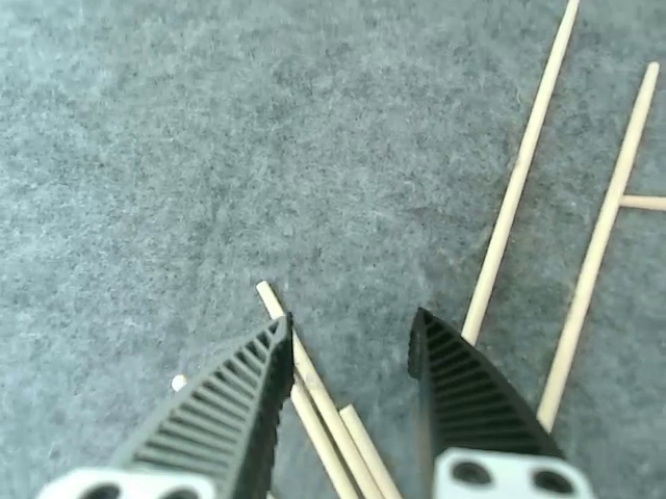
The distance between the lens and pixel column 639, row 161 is eight inches.
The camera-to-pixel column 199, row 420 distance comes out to four inches.
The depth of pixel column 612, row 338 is seven inches.
